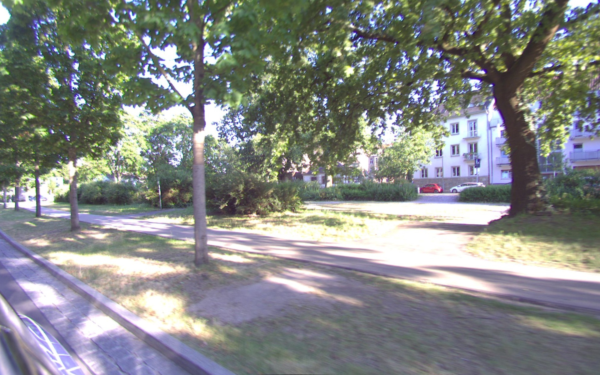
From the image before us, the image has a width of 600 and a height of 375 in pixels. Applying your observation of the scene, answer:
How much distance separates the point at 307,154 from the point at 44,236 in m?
9.28

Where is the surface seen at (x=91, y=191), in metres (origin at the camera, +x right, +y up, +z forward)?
(-19.28, -0.42, 29.41)

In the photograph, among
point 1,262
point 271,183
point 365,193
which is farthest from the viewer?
point 365,193

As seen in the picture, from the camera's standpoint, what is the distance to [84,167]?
7876 cm

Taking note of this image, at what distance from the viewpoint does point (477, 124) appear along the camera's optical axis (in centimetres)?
4639

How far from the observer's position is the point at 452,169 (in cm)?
4962

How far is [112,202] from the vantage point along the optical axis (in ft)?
87.0

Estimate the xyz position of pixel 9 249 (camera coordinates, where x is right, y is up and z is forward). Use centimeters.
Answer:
(-851, -181, 927)

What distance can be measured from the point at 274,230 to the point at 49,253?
5710 mm

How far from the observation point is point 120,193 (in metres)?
25.9

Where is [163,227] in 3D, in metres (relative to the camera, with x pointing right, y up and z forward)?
(-4.91, -1.49, 11.59)

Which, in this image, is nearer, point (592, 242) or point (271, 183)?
point (592, 242)

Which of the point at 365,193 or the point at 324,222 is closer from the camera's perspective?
the point at 324,222

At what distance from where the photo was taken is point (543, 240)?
611cm

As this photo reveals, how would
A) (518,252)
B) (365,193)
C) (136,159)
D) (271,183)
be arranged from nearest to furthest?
(518,252)
(271,183)
(365,193)
(136,159)

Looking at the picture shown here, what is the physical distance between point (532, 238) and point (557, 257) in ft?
4.25

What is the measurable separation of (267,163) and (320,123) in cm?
232

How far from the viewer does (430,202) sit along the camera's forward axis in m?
26.4

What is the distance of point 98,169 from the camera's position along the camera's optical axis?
73.4 m

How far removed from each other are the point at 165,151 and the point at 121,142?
70.3 meters

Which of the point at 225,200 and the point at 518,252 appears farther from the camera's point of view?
the point at 225,200

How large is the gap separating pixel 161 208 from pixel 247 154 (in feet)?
103

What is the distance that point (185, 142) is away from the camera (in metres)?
76.9
